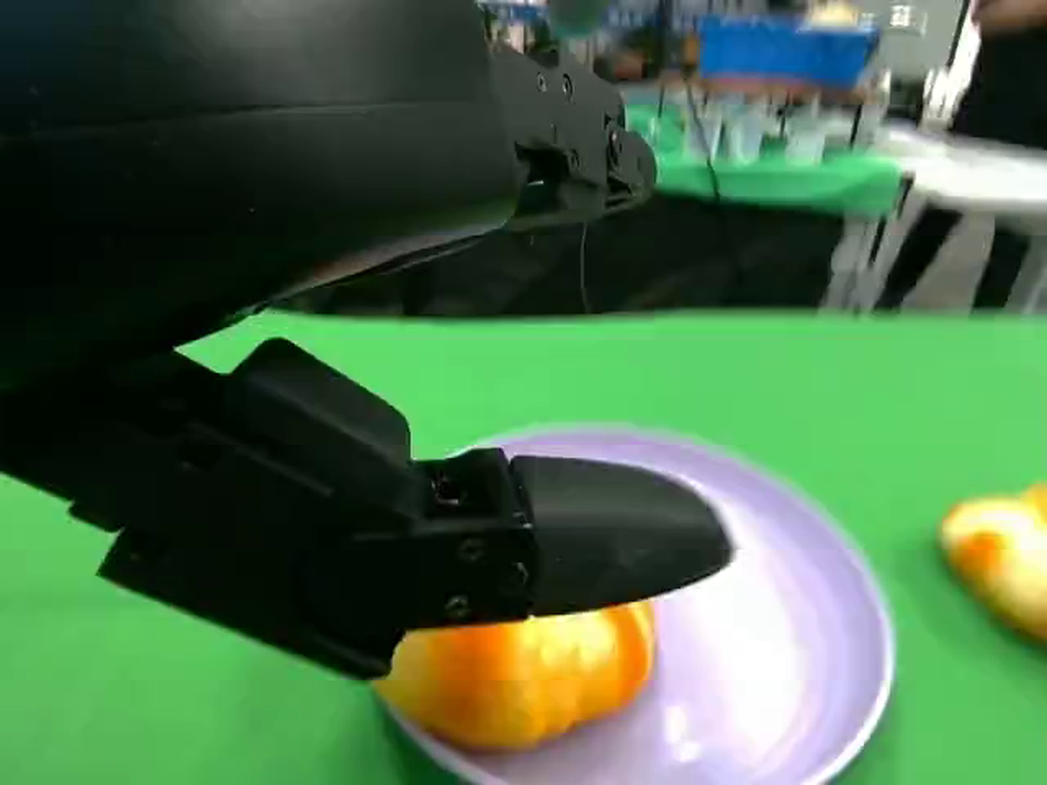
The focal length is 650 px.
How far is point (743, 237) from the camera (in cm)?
88.1
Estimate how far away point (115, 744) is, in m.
0.20
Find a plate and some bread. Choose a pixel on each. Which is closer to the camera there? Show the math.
Plate: pixel (769, 687), depth ≈ 22.4 cm
Bread: pixel (499, 686), depth ≈ 18.0 cm
Depths: 18.0 < 22.4
Closer: bread
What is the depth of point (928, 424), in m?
0.41
